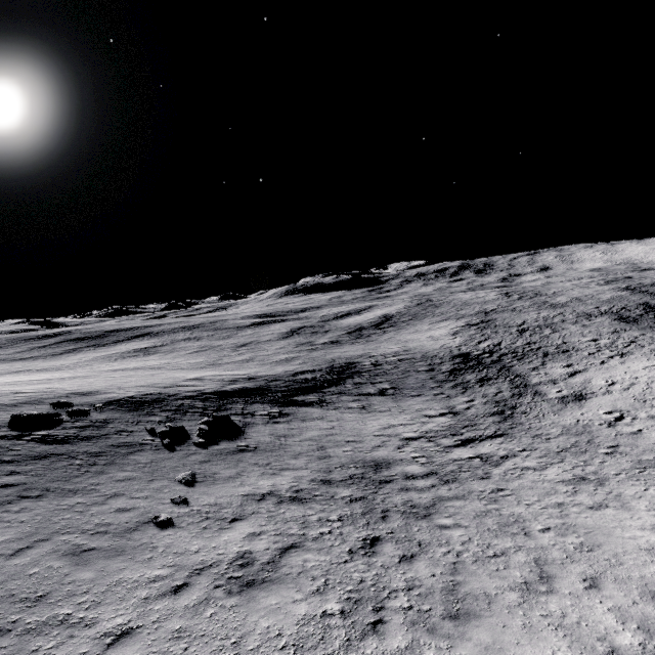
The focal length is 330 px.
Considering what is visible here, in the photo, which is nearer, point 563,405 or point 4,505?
point 4,505

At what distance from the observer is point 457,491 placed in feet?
41.0

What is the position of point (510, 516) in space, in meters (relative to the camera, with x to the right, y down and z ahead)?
(5.99, 6.19, 10.73)

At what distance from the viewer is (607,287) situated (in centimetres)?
6506

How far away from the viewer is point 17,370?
1925 inches

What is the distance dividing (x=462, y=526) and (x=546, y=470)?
6.86 m

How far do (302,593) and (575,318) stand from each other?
54.0 m

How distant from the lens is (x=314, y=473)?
13.7 m

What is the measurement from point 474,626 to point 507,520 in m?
5.06

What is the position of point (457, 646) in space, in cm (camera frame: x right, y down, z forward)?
(235, 573, 589)

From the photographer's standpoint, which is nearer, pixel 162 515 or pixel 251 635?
pixel 251 635

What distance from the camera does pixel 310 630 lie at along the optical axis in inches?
240

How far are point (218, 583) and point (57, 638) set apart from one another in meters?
2.76

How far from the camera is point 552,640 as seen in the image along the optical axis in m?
6.10

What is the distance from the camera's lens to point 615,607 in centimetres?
691

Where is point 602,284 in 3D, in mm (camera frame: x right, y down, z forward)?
(59888, -9479, 71375)

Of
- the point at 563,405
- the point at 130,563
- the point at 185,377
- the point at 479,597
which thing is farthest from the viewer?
the point at 185,377

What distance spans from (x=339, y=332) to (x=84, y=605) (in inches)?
2245

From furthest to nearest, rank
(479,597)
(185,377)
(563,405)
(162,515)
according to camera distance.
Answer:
(185,377), (563,405), (162,515), (479,597)

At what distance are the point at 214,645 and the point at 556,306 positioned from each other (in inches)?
2552

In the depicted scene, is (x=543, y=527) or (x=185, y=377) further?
(x=185, y=377)

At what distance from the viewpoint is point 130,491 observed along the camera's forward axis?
1098 centimetres

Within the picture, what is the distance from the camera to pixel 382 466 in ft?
48.3
